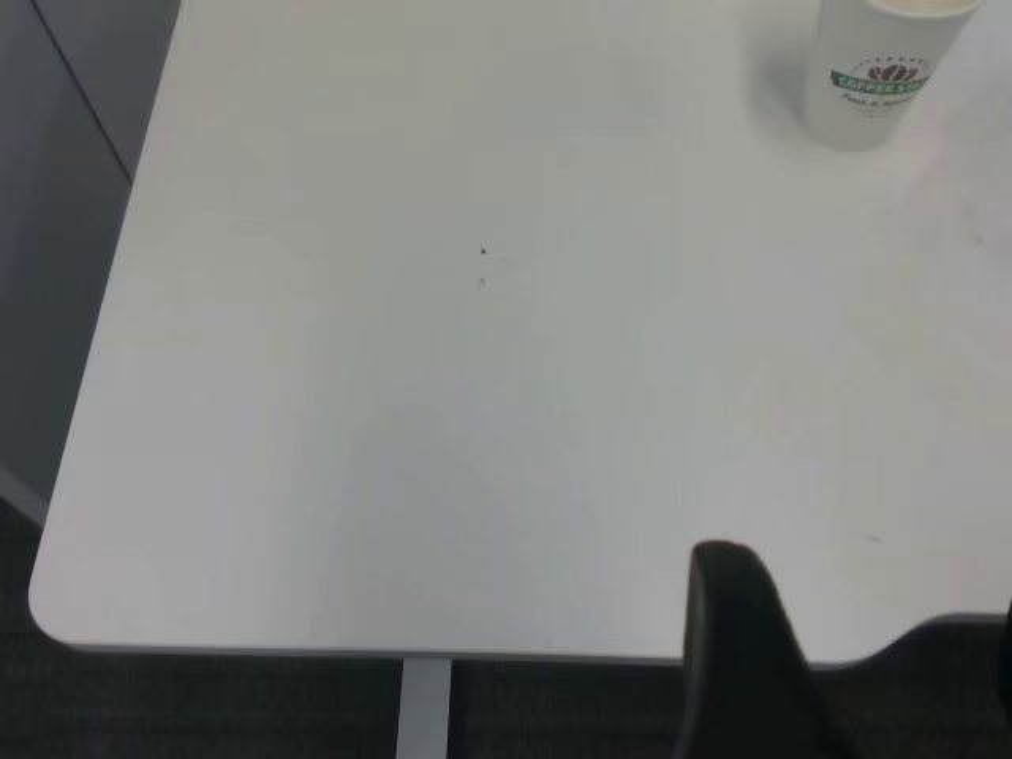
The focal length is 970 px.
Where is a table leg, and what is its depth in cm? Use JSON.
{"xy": [422, 723], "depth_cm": 117.2}
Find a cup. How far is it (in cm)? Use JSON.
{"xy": [879, 48], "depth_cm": 52.0}
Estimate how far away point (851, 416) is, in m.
0.521
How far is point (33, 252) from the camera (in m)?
0.931
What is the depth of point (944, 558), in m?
0.486
